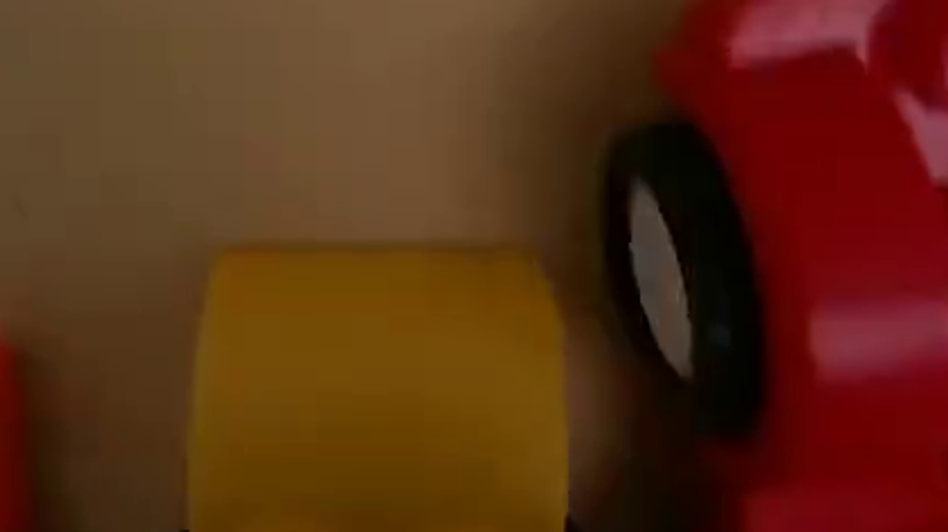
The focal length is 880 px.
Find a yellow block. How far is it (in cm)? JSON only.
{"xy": [380, 434], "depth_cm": 7.4}
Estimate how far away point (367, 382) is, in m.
0.075
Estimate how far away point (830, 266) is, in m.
0.061
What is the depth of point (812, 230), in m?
0.062
